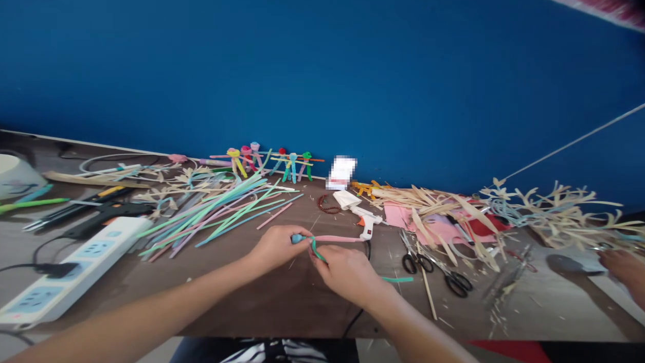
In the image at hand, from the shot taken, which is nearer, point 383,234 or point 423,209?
point 383,234

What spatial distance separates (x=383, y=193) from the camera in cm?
58.9

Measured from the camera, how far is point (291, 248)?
270mm

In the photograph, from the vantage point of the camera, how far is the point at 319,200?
523 millimetres

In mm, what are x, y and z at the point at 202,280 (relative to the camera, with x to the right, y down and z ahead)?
(-158, 173, 229)

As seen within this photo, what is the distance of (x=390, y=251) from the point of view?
0.431m

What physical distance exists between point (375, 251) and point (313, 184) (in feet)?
1.041

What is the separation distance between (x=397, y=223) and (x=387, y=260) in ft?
0.489

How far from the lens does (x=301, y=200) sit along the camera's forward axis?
511mm

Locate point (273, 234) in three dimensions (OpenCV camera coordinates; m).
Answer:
(-0.080, 0.115, 0.279)

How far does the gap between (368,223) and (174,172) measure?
59.1 cm

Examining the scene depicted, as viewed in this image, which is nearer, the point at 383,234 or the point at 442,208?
the point at 383,234

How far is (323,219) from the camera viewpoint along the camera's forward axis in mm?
472

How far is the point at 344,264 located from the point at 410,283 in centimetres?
25.1

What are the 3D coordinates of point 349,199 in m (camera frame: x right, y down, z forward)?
(0.083, 0.075, 0.512)

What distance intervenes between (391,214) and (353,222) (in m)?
0.144

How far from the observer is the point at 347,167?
20.52 inches

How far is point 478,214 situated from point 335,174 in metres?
0.480

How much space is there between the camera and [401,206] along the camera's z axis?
0.565 metres

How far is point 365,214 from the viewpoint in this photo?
484 mm
